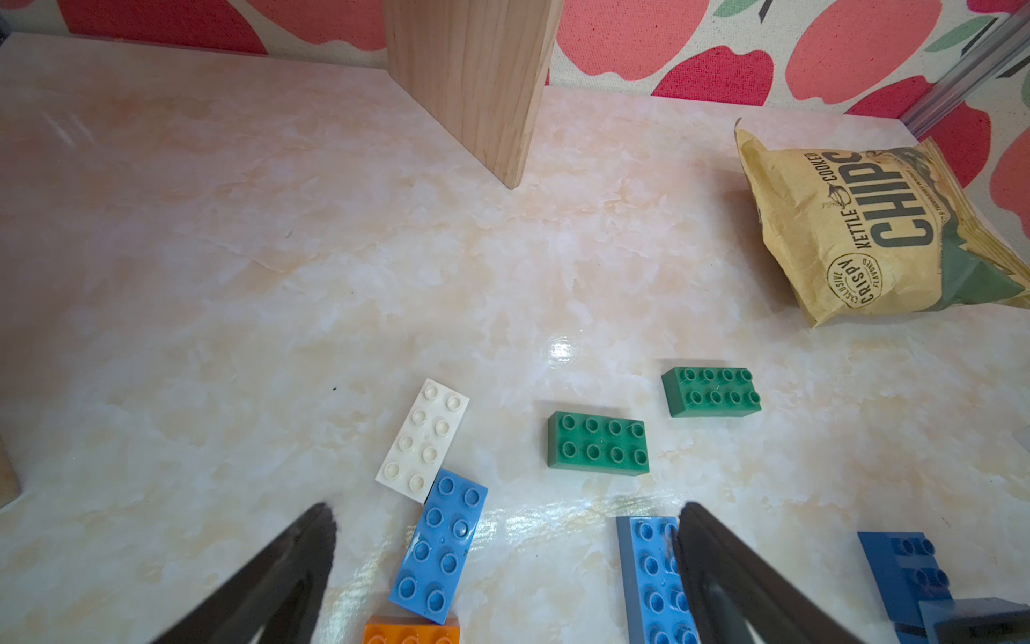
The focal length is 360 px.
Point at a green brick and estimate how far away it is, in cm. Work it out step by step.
Position in the image: (598, 444)
Opposite edges: (548, 438), (646, 449)
Size in the image = sqrt((646 - 548)**2 + (449 - 438)**2) = 99 px
Real size ~ 6.6 cm
Distance = focal length * real size / size in the image = 360 * 6.6 / 99 = 24.0 cm
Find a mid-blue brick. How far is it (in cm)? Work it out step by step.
Position in the image: (438, 551)
Opposite edges: (413, 536), (466, 556)
Size in the image = sqrt((466 - 413)**2 + (556 - 536)**2) = 57 px
Real size ~ 3.1 cm
Distance = focal length * real size / size in the image = 360 * 3.1 / 57 = 19.6 cm
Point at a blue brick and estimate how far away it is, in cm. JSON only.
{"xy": [899, 553], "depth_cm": 23.4}
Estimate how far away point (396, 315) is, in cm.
27.6
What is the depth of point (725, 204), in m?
0.40
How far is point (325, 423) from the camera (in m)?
0.23
